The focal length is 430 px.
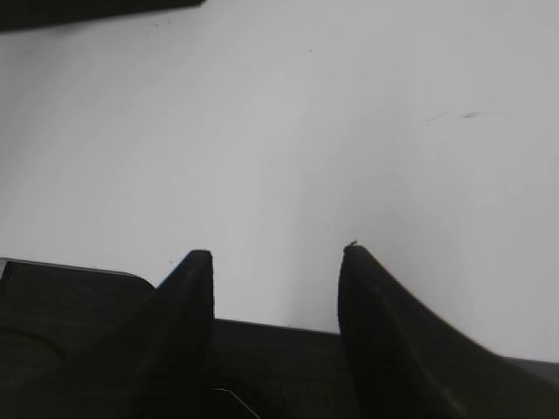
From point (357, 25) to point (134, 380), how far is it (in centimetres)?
37.3

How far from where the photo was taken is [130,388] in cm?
6.0

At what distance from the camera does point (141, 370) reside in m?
0.066

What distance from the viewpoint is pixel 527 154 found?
12.82 inches

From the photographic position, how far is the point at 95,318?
0.998 ft

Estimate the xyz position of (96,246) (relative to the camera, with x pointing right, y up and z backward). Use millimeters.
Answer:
(-140, -40, -326)

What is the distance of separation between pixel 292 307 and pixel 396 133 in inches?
6.21

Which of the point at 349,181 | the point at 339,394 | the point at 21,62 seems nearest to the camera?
the point at 339,394

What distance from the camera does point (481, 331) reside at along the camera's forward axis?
0.285 meters

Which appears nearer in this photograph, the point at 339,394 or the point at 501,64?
the point at 339,394

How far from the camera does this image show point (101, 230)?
331 millimetres

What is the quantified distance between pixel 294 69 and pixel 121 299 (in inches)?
9.05

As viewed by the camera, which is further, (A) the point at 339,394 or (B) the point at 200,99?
(B) the point at 200,99

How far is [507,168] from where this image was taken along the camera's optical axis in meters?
0.323

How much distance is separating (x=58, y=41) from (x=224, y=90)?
0.557ft

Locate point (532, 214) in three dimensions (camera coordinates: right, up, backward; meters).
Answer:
(0.179, -0.015, -0.309)

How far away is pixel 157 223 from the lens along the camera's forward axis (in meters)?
0.329
